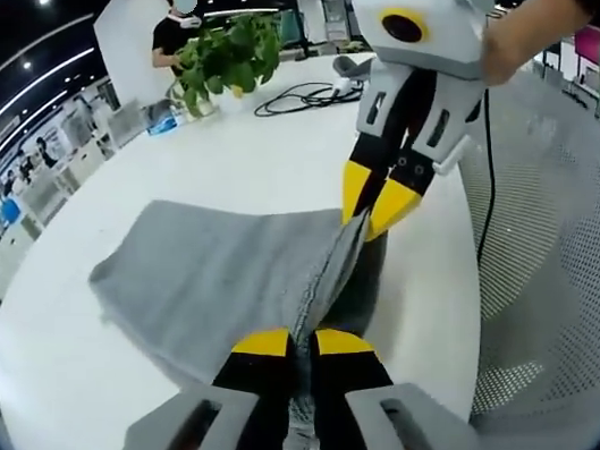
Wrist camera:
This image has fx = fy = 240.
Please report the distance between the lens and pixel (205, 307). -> 8 in
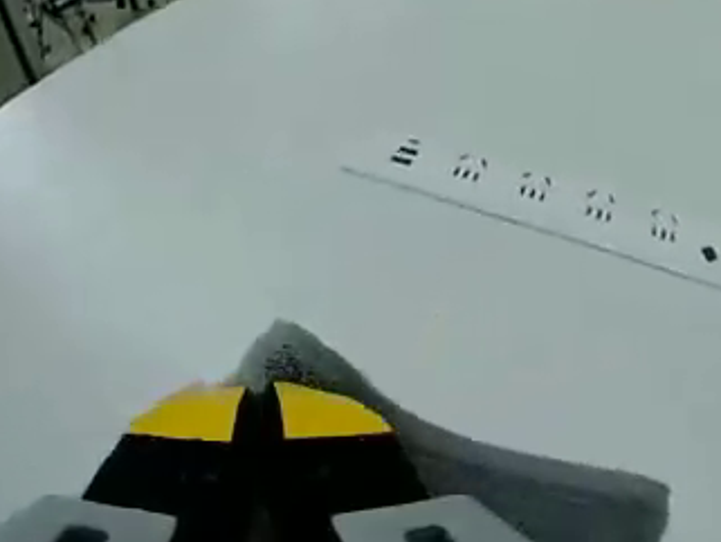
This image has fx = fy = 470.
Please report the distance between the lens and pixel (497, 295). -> 9 in
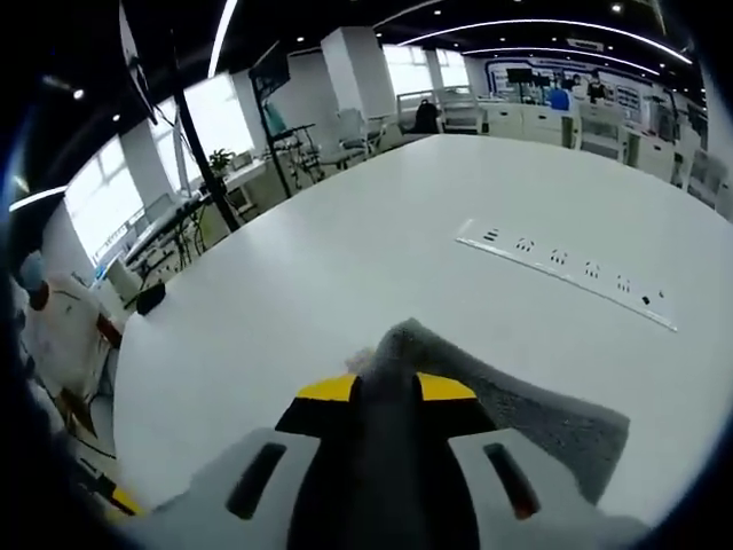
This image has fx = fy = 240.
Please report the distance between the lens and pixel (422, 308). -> 8 in
